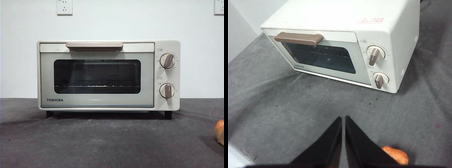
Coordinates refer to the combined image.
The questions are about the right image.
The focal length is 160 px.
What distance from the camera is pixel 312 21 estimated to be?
13.60 inches

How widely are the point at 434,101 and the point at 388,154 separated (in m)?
0.164

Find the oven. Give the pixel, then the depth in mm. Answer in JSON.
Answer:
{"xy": [343, 42], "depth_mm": 316}

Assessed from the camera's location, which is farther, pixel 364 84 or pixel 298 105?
pixel 298 105

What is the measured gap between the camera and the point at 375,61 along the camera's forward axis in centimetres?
31.3

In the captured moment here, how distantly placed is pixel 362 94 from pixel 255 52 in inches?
24.64

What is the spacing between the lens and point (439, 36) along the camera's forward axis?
47.3 cm

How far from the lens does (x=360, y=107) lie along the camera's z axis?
413 millimetres

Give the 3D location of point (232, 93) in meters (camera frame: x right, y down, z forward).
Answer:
(-0.441, 0.039, 0.631)

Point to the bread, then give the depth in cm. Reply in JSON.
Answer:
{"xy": [396, 155], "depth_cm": 29.7}

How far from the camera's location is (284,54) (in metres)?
0.514

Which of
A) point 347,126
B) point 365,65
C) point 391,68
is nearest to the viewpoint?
point 347,126

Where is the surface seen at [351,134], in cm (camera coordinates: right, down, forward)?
(0.5, 2.9, 9.2)

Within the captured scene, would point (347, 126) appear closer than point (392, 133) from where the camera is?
Yes

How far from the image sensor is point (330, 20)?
323 mm

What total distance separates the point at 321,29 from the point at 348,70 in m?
0.124

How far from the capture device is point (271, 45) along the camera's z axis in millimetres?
774

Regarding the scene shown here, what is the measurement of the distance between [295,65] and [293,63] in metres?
0.011

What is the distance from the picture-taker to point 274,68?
645mm
